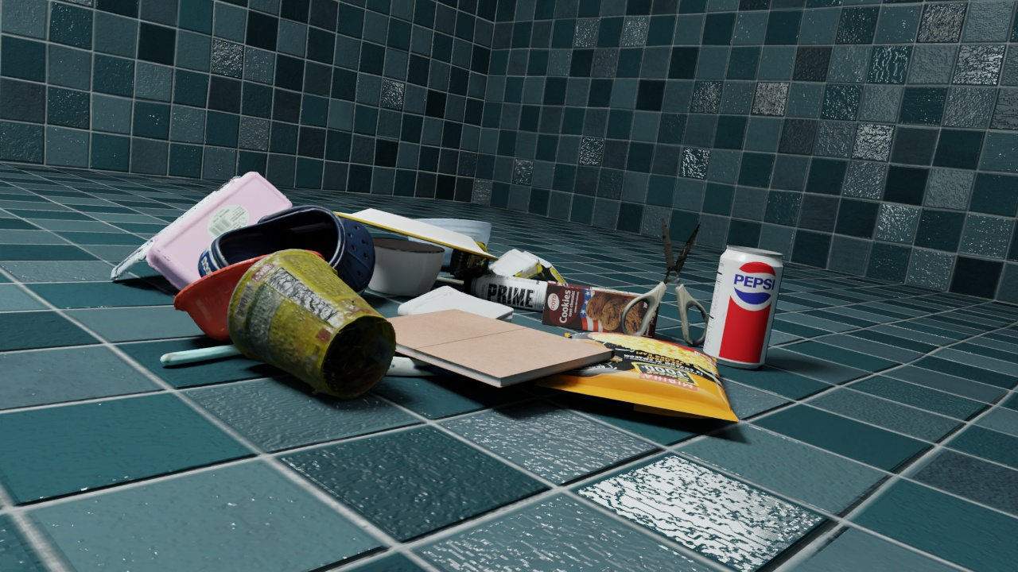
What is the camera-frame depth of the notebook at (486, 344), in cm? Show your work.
Opposite edges: (388, 318), (585, 366)
Real size across the view: about 18.4 cm
Size in the image = sqrt((585 - 388)^2 + (366 - 318)^2) = 203 px
Focal length: about 730 px
Distance from the camera = focal length * real size / size in the image = 730 * 18.4 / 203 = 66.2 cm
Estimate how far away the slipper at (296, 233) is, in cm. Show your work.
Opposite edges: (202, 251), (374, 268)
Real size across the view: about 18.7 cm
Size in the image = sqrt((374 - 202)^2 + (268 - 251)^2) = 173 px
Distance from the camera = focal length * real size / size in the image = 730 * 18.7 / 173 = 78.9 cm
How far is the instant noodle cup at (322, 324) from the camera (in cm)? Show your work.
Opposite edges: (237, 284), (392, 359)
Real size across the view: about 13.4 cm
Size in the image = sqrt((392 - 237)^2 + (359 - 284)^2) = 172 px
Distance from the camera = focal length * real size / size in the image = 730 * 13.4 / 172 = 56.9 cm
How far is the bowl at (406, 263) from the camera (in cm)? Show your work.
Opposite edges: (374, 267), (441, 267)
Real size across the view: about 9.1 cm
Size in the image = 441 - 374 = 67 px
Distance from the camera = focal length * real size / size in the image = 730 * 9.1 / 67 = 99.1 cm
